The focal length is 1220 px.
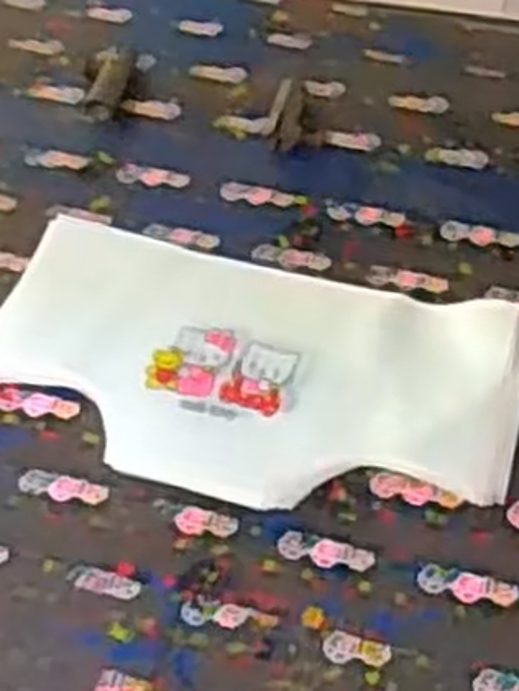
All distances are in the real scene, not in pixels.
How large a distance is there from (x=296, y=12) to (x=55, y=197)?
267mm

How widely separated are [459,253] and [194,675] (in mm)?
331

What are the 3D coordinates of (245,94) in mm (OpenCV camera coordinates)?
(-10, -190, 913)

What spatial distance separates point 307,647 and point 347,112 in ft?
1.36

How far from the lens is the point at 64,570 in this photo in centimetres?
65.3

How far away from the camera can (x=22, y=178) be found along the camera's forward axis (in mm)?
864

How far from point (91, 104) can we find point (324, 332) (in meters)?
0.30

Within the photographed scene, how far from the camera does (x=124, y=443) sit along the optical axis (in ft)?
2.28

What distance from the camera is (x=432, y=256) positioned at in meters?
0.79

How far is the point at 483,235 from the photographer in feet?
2.63

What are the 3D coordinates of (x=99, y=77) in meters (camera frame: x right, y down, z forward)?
(-0.121, -0.202, 0.914)

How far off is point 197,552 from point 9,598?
10.2cm

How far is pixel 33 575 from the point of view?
2.142 ft

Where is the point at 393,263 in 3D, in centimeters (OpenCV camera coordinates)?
(8.7, -5.4, 79.2)

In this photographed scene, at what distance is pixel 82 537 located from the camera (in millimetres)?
667

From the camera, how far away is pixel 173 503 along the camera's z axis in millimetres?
682

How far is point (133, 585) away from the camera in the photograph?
64.7 centimetres
